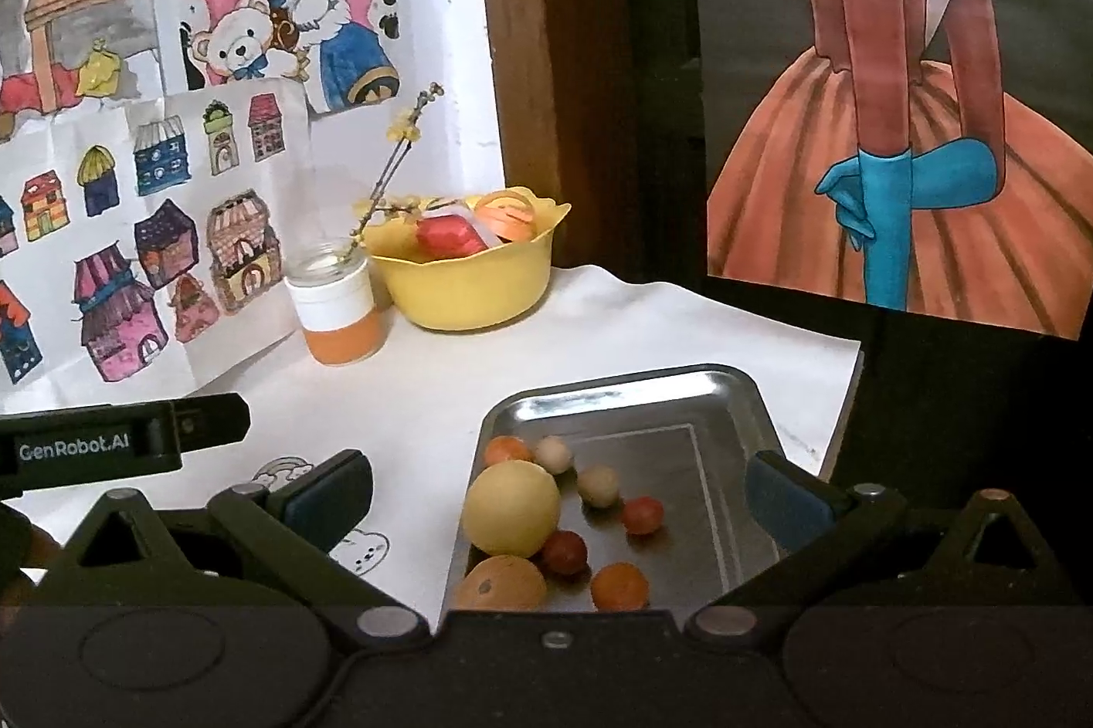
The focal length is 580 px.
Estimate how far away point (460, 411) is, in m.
0.46
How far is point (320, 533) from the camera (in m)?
0.10
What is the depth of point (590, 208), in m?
0.71
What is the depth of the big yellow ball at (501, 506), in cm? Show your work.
Physical size ≈ 5.3 cm
Endpoints: (464, 503), (559, 512)
Size in the image = √((559 - 464)² + (512 - 503)²) = 95 px
Distance from the camera = focal length · physical size / size in the image = 580 · 5.3 / 95 = 32.4 cm
